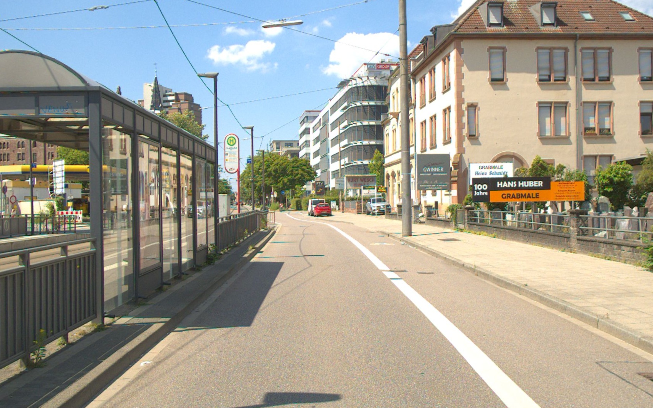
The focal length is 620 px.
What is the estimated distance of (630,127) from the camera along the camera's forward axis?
40.2 metres

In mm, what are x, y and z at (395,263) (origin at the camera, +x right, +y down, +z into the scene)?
(1756, 1432, 15785)

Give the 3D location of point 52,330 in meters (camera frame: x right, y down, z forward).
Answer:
(-2.54, 1.12, 5.82)

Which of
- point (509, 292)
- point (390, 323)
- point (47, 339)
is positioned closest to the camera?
point (47, 339)

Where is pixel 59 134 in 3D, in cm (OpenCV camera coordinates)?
(-442, -109, 1034)

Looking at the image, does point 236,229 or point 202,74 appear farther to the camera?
point 236,229

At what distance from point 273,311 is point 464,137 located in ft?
106

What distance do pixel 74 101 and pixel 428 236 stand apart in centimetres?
1871

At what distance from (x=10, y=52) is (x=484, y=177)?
72.5 feet

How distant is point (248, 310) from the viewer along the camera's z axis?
888 cm

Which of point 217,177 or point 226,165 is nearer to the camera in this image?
point 217,177

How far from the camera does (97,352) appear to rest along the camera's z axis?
19.5ft

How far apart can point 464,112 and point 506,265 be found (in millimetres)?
27028

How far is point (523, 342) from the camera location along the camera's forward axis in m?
6.81

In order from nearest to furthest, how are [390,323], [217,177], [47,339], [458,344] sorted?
1. [47,339]
2. [458,344]
3. [390,323]
4. [217,177]

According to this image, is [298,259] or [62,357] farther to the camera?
[298,259]

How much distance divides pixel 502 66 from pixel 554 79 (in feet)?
11.0

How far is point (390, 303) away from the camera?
9426mm

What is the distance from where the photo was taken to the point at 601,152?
4015cm

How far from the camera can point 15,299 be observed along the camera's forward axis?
5113 millimetres

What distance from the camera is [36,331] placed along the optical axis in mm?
5478

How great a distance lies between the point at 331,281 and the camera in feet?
40.1

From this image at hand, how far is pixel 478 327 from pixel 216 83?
444 inches
